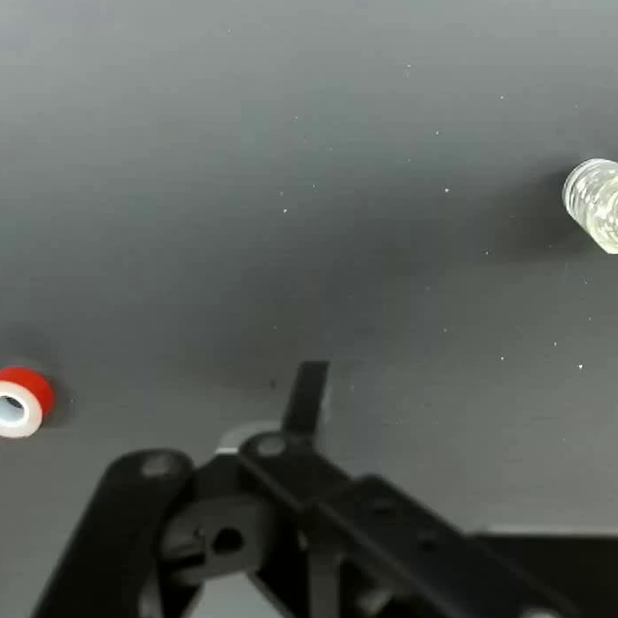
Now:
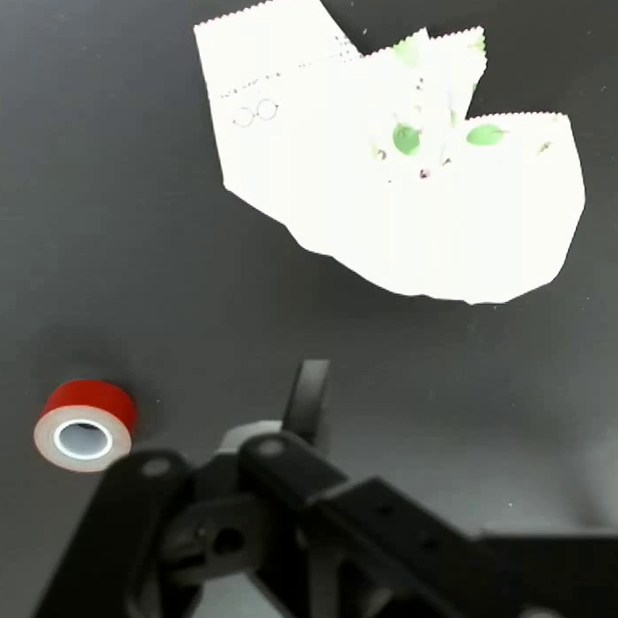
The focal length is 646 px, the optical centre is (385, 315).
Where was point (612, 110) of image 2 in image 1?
[431, 303]
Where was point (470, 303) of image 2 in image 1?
hidden
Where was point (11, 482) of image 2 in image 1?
out of view
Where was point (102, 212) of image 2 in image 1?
[84, 263]
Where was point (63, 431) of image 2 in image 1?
out of view
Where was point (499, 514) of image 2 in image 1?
hidden
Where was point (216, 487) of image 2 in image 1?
on the gripper
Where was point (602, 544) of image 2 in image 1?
on the gripper
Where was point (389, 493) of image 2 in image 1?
on the gripper
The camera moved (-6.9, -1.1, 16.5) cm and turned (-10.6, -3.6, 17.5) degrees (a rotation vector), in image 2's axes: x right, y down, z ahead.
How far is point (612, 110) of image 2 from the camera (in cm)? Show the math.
Same point in image 1: (431, 303)
Lens distortion: small
Without the rotation = (431, 303) rotated by (10.6, 3.6, -17.5) degrees = (449, 163)
Parallax in x = 449 - 612 = -163 px
Pixels from centre = 449 - 385 = 64 px
Depth = (focal length · move right - pixels from centre · move ahead) / parallax = (646 · (-6.9) - 64 · 16.5) / (-163) = (-4457.4 - 1056) / (-163) = -5513.4 / (-163) = 33.8 cm
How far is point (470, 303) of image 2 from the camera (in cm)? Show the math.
Same point in image 1: hidden, so can't triangulate
Depth by eye ≈ 38.9 cm
